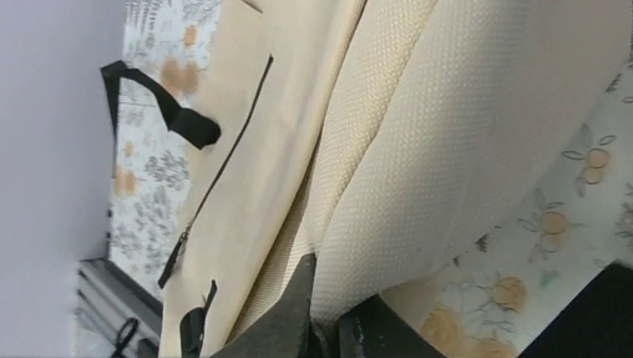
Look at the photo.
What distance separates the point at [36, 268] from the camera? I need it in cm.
70.9 centimeters
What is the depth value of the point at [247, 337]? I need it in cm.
8.8 centimeters
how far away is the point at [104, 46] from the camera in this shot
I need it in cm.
70.0 centimeters
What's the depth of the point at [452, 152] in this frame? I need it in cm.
10.1 centimeters
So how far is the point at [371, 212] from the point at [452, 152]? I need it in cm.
1.9 centimeters
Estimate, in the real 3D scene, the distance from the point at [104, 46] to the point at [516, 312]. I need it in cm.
61.6 centimeters
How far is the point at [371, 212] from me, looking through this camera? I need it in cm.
10.1 centimeters
